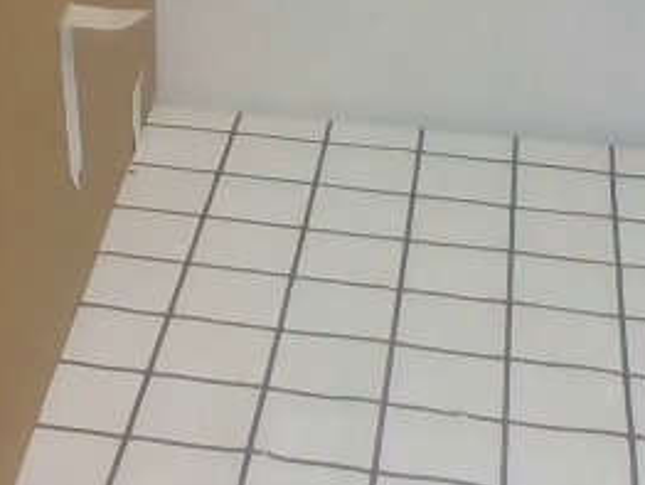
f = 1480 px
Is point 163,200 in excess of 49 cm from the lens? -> Yes
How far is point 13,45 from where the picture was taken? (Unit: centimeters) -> Approximately 47.0 cm.
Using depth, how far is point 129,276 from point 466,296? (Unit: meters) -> ~0.151 m
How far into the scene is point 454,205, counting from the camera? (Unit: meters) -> Close to 0.729 m.
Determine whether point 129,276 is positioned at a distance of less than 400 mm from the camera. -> No
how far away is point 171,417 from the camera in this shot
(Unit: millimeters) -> 585 mm.
